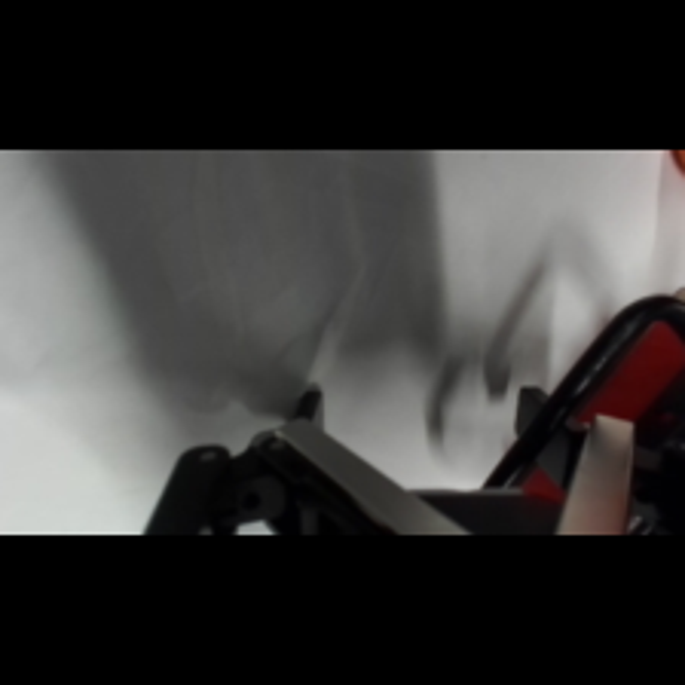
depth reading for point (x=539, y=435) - 0.130 meters
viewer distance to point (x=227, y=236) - 0.122 meters
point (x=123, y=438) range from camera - 0.135 meters
